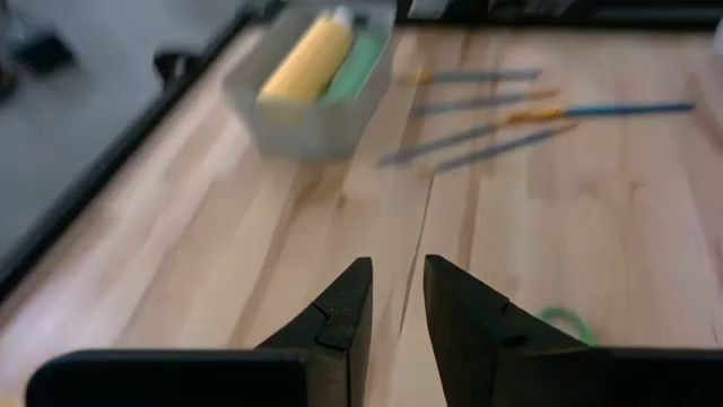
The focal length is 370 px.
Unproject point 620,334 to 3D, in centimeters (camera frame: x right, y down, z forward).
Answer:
(18.1, 9.0, 25.6)

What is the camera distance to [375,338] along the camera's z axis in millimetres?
276

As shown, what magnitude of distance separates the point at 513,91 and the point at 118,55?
3028 mm

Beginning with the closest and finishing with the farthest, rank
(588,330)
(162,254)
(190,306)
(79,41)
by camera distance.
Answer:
(588,330) < (190,306) < (162,254) < (79,41)

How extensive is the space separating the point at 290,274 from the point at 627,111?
387 mm

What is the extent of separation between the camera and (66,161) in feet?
6.243

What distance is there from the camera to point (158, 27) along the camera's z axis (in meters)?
2.774

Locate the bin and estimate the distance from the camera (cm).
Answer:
(307, 107), 33.3 cm

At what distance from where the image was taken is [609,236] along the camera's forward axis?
0.303 metres

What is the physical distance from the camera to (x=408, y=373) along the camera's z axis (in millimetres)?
258

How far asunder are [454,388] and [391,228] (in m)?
0.255

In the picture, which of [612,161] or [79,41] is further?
[79,41]

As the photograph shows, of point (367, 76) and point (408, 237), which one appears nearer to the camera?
point (408, 237)

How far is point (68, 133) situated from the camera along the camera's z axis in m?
2.054

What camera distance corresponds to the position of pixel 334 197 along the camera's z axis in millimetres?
366

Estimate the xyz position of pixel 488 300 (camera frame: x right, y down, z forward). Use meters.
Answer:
(0.025, 0.019, 0.075)

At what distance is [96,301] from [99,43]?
3.240 metres

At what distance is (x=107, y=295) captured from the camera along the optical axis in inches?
12.88
